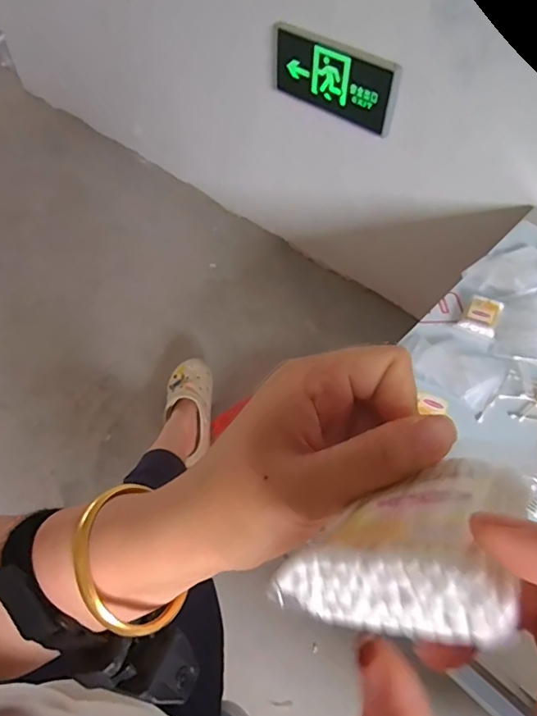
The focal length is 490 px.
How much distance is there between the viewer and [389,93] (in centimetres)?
112.2

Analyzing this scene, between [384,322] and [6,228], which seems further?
[6,228]

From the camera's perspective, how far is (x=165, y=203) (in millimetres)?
1796

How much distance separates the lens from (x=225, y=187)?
1.727 meters

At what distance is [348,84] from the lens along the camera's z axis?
1.180 metres

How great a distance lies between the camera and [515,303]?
83.3 cm

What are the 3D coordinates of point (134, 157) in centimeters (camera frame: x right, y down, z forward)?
(-52.6, -78.4, 193.3)

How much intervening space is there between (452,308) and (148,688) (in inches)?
30.23

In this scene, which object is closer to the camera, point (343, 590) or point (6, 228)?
point (343, 590)

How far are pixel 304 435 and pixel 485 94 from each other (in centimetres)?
113.0

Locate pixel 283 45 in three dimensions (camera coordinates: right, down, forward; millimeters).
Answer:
(37, -784, 1255)

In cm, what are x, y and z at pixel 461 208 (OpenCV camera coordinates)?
(48.1, -37.1, 123.8)

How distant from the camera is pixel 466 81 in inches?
41.27

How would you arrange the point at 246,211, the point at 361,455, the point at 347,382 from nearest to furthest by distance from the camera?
the point at 361,455
the point at 347,382
the point at 246,211

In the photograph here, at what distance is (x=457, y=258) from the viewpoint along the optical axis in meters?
1.300

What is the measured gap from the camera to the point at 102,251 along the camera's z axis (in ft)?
5.574

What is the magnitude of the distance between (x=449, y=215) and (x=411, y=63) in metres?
0.365

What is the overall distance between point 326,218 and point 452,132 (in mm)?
466

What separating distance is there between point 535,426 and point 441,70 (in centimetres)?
78.4

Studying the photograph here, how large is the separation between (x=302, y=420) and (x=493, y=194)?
117.5 cm

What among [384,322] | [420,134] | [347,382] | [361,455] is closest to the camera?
[361,455]

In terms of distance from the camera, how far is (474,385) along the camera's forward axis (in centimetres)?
73.6

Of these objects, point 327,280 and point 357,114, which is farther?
point 327,280
